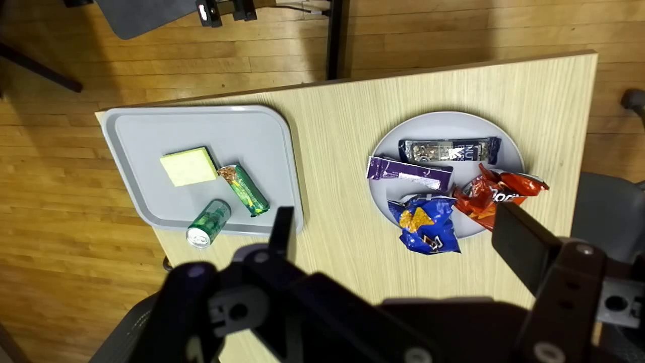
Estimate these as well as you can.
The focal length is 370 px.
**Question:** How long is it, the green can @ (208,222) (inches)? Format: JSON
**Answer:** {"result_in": 4.5}

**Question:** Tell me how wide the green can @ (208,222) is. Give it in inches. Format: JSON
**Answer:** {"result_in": 2.1}

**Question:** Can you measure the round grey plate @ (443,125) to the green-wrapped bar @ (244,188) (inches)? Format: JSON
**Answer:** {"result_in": 15.8}

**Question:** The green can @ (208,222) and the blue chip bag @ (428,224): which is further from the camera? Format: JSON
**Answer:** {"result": "green can"}

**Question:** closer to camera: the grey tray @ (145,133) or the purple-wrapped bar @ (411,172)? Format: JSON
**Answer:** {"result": "purple-wrapped bar"}

